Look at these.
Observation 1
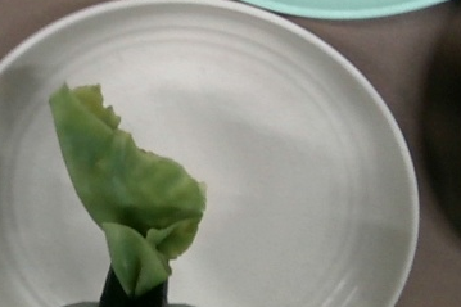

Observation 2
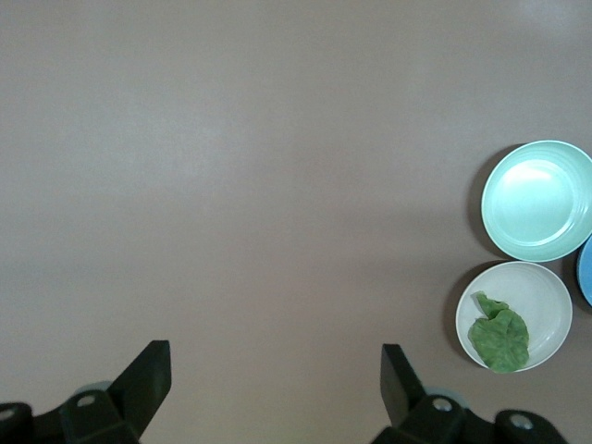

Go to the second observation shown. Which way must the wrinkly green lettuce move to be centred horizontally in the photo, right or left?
left
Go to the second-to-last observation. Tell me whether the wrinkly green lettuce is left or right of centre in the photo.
left
